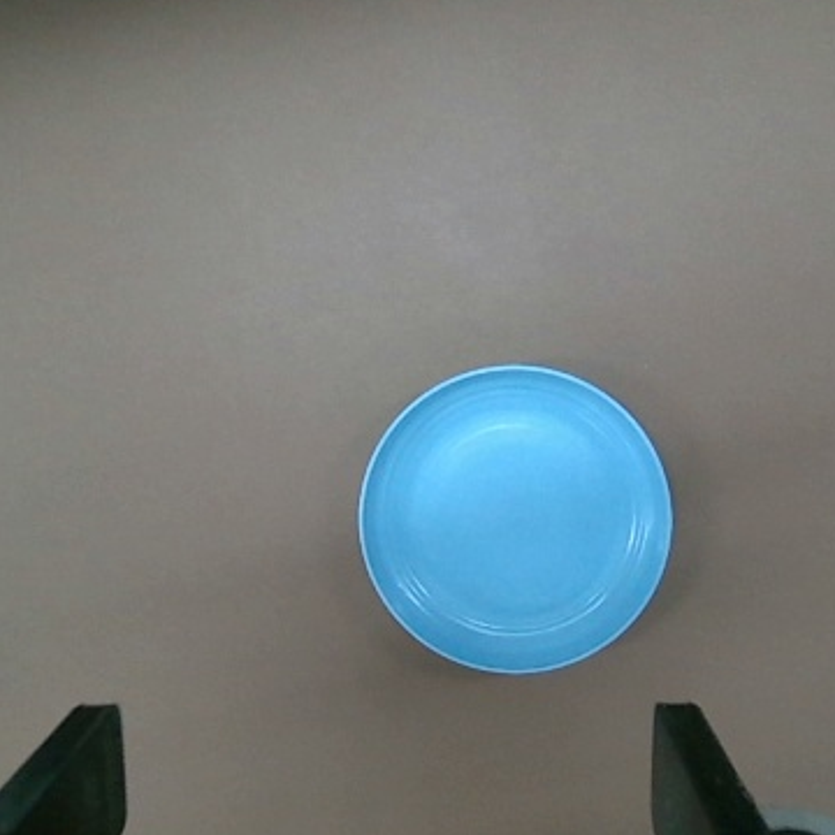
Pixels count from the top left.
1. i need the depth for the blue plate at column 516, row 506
It's roughly 58.7 centimetres from the lens.
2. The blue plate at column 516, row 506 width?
About 19.7 centimetres.
